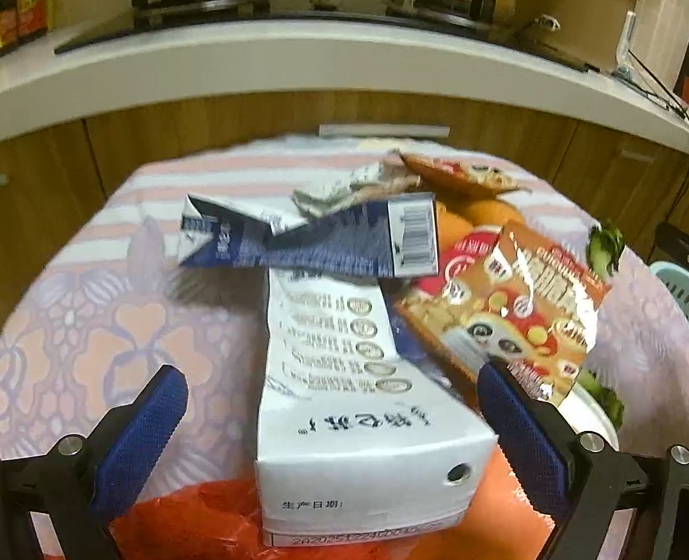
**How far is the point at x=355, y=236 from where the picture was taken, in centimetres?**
16.8

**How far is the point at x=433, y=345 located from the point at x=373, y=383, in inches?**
2.1

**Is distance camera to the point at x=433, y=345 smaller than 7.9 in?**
yep

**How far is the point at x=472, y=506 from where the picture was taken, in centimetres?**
10.3

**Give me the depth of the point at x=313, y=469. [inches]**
2.7

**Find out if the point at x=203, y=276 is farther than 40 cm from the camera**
nope

